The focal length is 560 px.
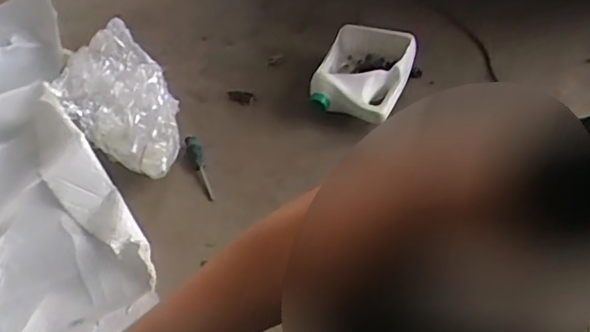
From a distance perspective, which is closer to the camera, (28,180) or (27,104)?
(28,180)

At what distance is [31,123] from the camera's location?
1.258m

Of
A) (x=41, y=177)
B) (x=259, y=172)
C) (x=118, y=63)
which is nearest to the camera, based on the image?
(x=41, y=177)

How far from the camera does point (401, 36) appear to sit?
4.743ft

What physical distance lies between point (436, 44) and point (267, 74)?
0.452 meters

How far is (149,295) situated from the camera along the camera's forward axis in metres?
0.967

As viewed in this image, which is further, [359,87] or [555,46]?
[555,46]

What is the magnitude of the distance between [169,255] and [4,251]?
30.9 centimetres

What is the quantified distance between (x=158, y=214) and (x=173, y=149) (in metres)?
0.173

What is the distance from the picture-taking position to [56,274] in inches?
41.61

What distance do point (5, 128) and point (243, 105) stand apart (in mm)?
575

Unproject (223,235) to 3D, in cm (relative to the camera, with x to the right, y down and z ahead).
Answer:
(-14.3, 13.9, 111.9)

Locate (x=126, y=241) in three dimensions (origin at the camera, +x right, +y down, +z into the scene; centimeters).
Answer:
(-30.9, 13.8, 102.1)

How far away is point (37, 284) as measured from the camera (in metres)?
1.036

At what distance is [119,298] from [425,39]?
980mm

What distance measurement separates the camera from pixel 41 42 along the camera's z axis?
160.9 centimetres

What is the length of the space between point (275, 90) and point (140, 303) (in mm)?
683

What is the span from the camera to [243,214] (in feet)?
3.786

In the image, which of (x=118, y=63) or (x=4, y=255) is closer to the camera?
(x=4, y=255)

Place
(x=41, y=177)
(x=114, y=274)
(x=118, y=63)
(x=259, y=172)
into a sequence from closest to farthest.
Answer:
(x=114, y=274)
(x=41, y=177)
(x=259, y=172)
(x=118, y=63)

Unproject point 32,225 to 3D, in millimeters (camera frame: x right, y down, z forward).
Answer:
(-519, 117, 1101)

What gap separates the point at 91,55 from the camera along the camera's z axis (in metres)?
1.482

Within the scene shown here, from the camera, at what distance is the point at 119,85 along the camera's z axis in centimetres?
132.3
